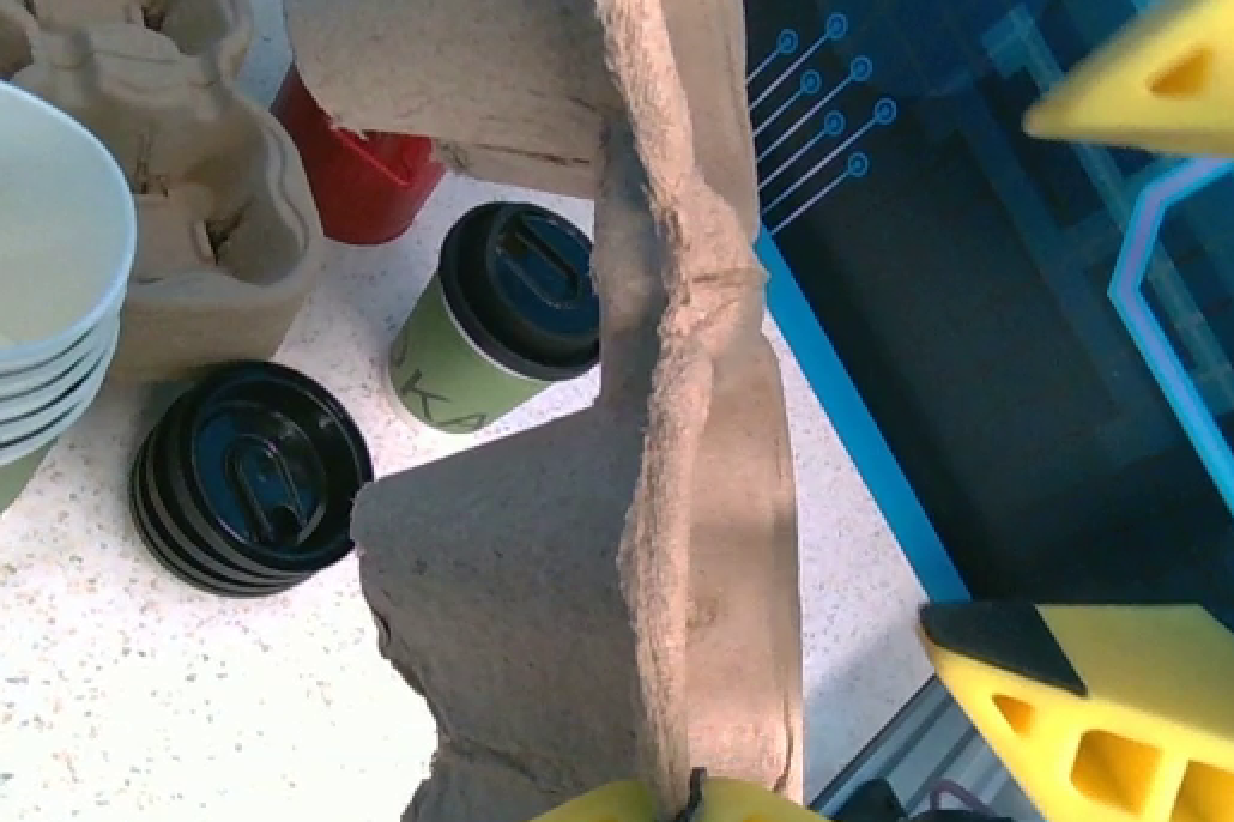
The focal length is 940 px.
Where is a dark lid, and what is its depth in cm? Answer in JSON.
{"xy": [513, 267], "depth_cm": 40.9}
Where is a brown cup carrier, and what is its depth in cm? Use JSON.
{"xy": [147, 87], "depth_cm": 35.1}
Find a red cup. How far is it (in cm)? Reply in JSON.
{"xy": [370, 180], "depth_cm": 46.0}
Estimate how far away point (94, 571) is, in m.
0.375
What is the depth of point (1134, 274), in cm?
61.0
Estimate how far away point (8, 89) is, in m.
0.250
